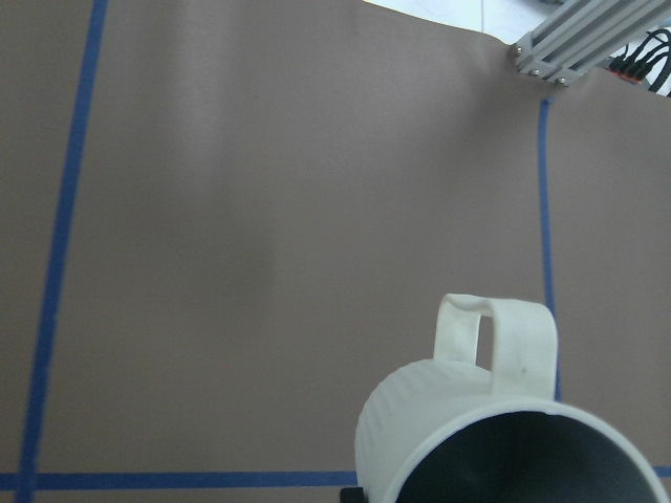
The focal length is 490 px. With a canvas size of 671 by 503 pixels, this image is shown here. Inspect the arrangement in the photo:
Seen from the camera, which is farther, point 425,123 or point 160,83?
point 425,123

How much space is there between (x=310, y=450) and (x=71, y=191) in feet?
0.80

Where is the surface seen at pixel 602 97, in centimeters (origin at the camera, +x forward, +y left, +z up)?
(51.2, -28.0, 16.5)

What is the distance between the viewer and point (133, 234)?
0.34m

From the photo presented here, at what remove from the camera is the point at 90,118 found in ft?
1.12

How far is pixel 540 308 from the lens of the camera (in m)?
0.17

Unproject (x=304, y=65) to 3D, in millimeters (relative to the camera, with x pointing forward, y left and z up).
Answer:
(405, 26, 157)

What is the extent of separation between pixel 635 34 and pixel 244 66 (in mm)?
336

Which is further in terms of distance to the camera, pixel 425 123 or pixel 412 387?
pixel 425 123

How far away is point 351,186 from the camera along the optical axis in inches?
15.72

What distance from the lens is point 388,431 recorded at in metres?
0.17

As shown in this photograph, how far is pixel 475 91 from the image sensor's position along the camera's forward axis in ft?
1.50

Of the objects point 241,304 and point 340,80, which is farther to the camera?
point 340,80

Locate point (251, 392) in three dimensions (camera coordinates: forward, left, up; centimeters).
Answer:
(34.4, 6.0, -9.7)

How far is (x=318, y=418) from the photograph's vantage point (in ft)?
1.17

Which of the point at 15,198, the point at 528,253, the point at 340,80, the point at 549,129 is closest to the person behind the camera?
the point at 15,198

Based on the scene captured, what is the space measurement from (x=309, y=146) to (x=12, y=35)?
0.727ft

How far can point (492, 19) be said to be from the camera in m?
0.62

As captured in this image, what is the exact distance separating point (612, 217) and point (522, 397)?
1.305 feet

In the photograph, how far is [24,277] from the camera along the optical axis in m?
0.31

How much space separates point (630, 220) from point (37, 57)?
21.28 inches

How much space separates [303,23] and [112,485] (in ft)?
1.23

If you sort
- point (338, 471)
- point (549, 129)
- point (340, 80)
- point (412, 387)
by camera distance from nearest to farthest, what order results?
point (412, 387) → point (338, 471) → point (340, 80) → point (549, 129)
